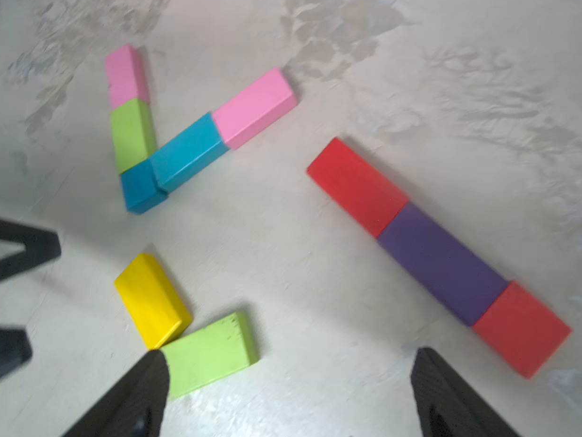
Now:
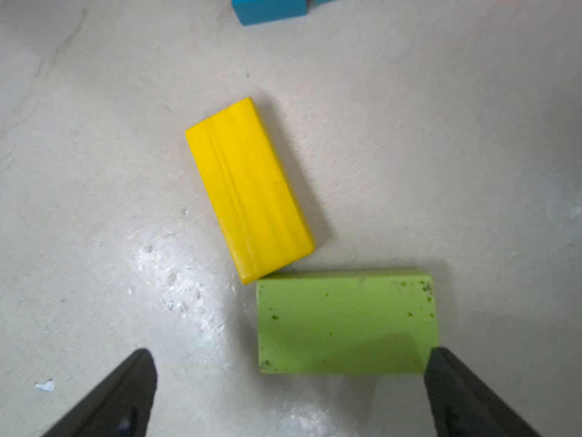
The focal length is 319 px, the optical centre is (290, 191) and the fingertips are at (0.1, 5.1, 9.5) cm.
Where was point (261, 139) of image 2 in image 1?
[147, 272]
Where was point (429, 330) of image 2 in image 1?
[239, 343]
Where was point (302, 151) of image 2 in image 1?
[176, 270]
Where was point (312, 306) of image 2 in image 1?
[184, 351]
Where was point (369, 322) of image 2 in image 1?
[211, 349]
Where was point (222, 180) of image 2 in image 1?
[132, 300]
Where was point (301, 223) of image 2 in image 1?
[172, 308]
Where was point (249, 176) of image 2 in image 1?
[145, 292]
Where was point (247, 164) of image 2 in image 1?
[144, 286]
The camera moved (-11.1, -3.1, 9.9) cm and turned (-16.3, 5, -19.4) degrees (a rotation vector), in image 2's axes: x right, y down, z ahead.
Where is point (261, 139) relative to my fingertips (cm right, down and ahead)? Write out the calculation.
In image 1: (147, 272)
Lens distortion: small
Without the rotation = (147, 272) rotated by (16.3, -5, 19.4) degrees = (110, 124)
Shift in x = 110 - 261 = -151 px
Pixels from centre = 110 - 290 = -180 px
Depth = (focal length * move right - pixels from centre * move ahead) / shift = (319 * (-11.1) - (-180) * 9.9) / (-151) = (-3540.9 - (-1782)) / (-151) = -1758.9 / (-151) = 11.6 cm
Right of the camera = (x - centre x) * depth / focal length = (261 - 290) * 11.6 / 319 = -1.1 cm
Down from the camera = (y - centre y) * depth / focal length = (139 - 191) * 11.6 / 319 = -1.9 cm
Offset = (right, down, depth) - fingertips = (-1.1, -1.9, 11.6) - (0.1, 5.1, 9.5) = (-1.2, -7.0, 2.1) cm
Would closing now pinch that exact spot? no
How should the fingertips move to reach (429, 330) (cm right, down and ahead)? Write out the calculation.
In image 1: (239, 343)
Lens distortion: small
Without the rotation = (239, 343) rotated by (16.3, -5, 19.4) degrees = (185, 218)
Shift in x = 185 - 429 = -244 px
Pixels from centre = 185 - 290 = -105 px
Depth = (focal length * move right - pixels from centre * move ahead) / shift = (319 * (-11.1) - (-105) * 9.9) / (-244) = (-3540.9 - (-1039.5)) / (-244) = -2501.4 / (-244) = 10.3 cm
Right of the camera: about 4.4 cm
Down from the camera: about 4.2 cm
Offset = (right, down, depth) - fingertips = (4.4, 4.2, 10.3) - (0.1, 5.1, 9.5) = (4.3, -0.9, 0.8) cm
Would closing now pinch that exact spot? maybe
